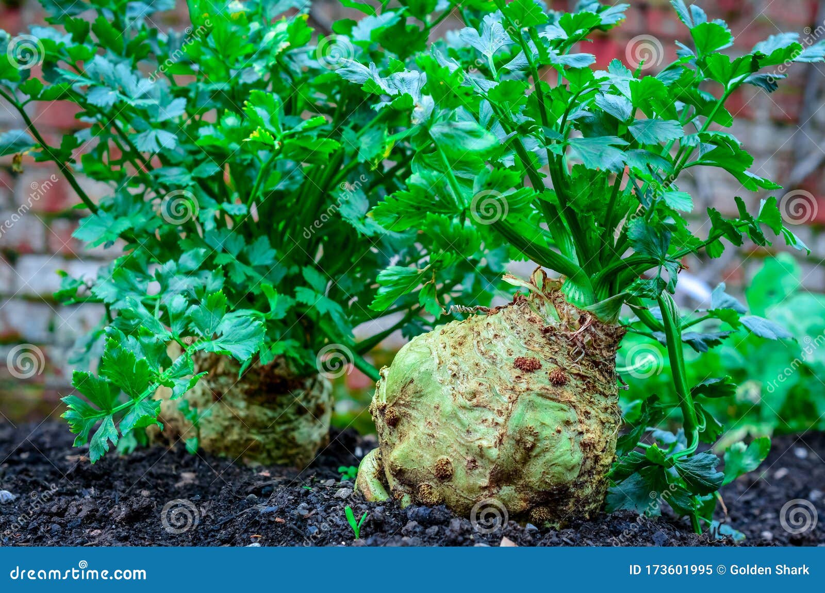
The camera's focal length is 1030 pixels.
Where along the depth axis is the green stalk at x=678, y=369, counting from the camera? Looks like 50.5 centimetres.
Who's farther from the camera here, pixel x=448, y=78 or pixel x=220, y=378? It's pixel x=220, y=378.
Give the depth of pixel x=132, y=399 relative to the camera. 47.5 centimetres, roughly.
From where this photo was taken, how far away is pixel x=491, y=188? It's 45.7 centimetres away.
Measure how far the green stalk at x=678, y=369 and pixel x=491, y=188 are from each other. About 13.6 centimetres apart.
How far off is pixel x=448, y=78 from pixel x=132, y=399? I'd say 20.6 centimetres.
